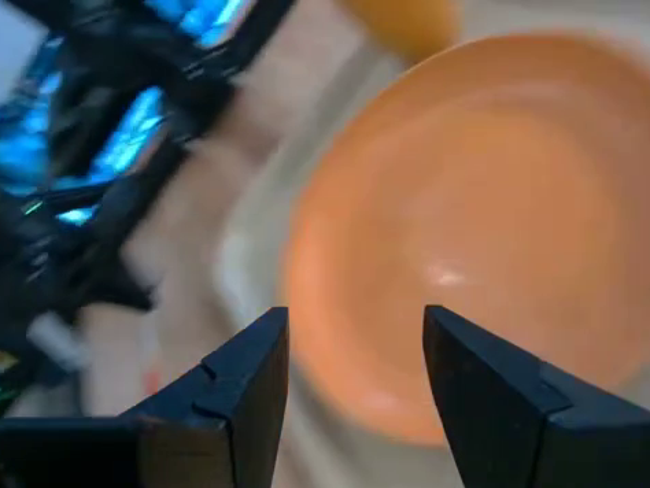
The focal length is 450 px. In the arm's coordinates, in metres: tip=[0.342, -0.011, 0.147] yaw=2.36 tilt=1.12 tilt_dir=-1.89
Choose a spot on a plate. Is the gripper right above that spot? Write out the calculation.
Plate: at (517, 233)
Spot straight below the gripper: (562, 423)
Gap right in the picture ≈ 0.005 m (as if seen from straight overhead; perspective puts the point's pixel left of the landing spot)
Gap up in the picture ≈ 0.101 m
Picture right, in the arm's axes = (cos(yaw), sin(yaw)) = (cos(2.36), sin(2.36)) = (-0.710, 0.704)
Picture up, in the arm's axes = (-sin(yaw), cos(yaw)) = (-0.704, -0.710)
Move = gap right * picture right + gap up * picture up = 0.005 * (-0.710, 0.704) + 0.101 * (-0.704, -0.710) = (-0.075, -0.068) m
Target = tip + move = (0.342, -0.011) + (-0.075, -0.068) = (0.267, -0.079) m
Distance to move = sqrt((-0.075)^2 + (-0.068)^2) = 0.101 m
Lined up (within 0.02 m)? 0.101 >= 0.02, so no
